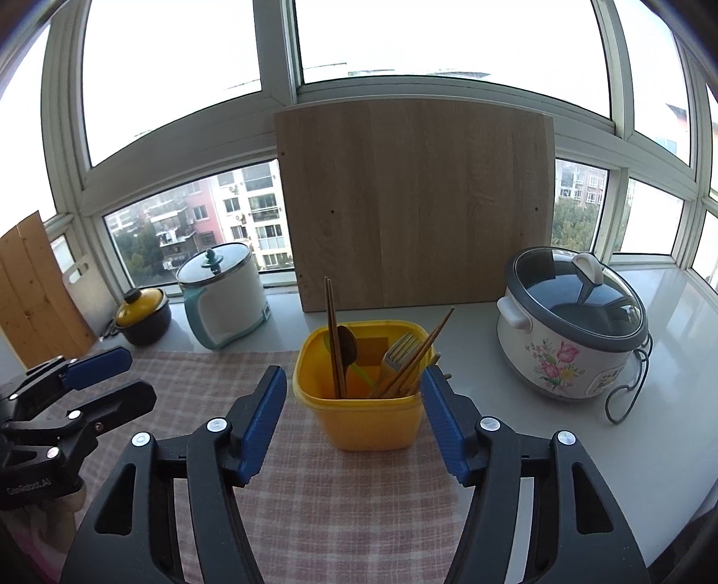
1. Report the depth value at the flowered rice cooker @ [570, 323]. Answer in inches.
Roughly 10.3 inches.
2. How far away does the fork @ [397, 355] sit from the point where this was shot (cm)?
Somewhere near 30.7 centimeters.
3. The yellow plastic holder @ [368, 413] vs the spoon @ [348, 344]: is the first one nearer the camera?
Yes
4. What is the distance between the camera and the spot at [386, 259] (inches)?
20.6 inches or so.
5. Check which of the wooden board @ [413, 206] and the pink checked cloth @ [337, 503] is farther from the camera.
The wooden board, it's more distant.
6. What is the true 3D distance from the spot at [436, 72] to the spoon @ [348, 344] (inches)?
Approximately 22.6 inches.
